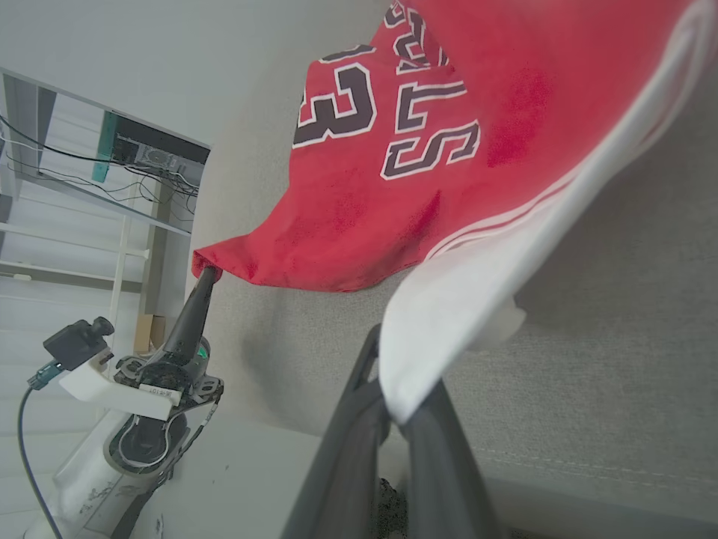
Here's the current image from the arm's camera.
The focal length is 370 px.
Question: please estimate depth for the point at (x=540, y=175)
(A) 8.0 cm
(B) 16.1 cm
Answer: (B) 16.1 cm

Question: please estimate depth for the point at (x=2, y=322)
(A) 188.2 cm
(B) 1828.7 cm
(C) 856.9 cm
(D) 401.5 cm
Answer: (A) 188.2 cm

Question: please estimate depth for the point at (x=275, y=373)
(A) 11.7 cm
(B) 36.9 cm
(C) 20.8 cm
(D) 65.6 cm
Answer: (B) 36.9 cm

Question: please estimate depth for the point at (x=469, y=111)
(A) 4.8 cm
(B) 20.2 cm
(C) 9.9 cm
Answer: (B) 20.2 cm

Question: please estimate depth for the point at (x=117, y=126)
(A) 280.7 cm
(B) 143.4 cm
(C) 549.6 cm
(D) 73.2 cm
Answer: (B) 143.4 cm

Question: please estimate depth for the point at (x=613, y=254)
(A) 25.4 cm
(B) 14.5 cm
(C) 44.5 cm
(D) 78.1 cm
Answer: (B) 14.5 cm

